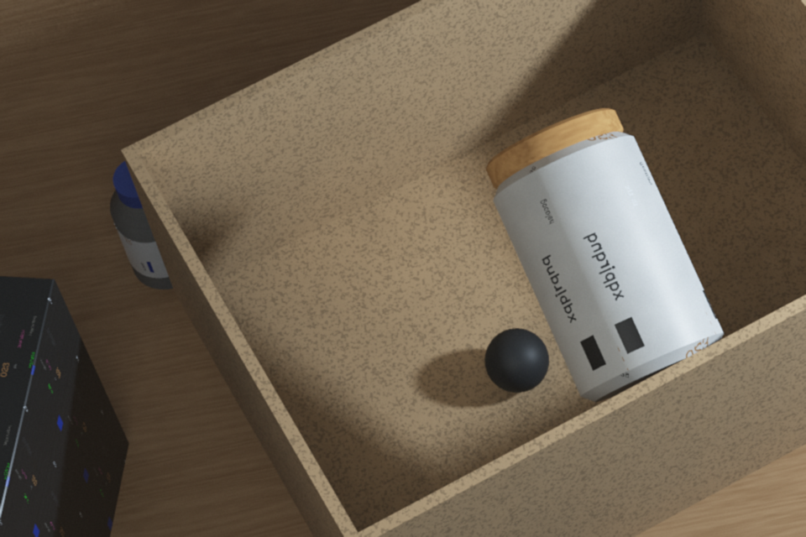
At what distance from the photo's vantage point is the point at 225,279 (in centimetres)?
166.5

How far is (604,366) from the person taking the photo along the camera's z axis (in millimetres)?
1410

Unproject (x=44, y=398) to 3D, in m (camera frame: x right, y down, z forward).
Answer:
(-0.199, 0.072, 1.433)

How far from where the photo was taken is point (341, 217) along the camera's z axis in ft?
5.51

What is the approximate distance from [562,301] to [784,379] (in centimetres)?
14.8

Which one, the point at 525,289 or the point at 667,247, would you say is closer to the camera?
the point at 667,247

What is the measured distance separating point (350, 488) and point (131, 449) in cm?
14.4

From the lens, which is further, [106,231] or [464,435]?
[106,231]

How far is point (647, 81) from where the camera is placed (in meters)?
1.71

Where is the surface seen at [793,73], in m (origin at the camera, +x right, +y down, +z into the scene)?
(0.242, -0.121, 1.594)

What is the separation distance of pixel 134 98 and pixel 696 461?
1.598 feet

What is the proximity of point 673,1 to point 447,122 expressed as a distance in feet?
0.55

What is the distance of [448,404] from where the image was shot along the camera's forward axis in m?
1.60

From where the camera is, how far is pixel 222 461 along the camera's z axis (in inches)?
63.03

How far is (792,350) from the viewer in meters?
1.45

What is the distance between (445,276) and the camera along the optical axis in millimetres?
1647
